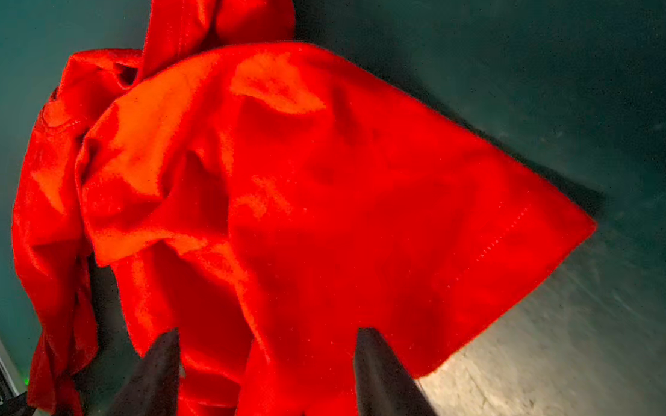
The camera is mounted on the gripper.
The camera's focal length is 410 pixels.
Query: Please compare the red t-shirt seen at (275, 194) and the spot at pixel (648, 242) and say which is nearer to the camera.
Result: The spot at pixel (648, 242) is nearer the lens.
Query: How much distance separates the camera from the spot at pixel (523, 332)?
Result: I'd say 0.163 m.
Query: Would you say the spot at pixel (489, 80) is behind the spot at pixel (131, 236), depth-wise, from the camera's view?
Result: no
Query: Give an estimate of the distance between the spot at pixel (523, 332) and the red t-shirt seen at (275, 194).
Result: Approximately 0.097 m.
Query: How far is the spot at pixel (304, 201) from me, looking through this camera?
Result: The spot at pixel (304, 201) sits about 0.165 m away.
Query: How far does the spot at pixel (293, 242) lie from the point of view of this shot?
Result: Depth: 0.167 m.
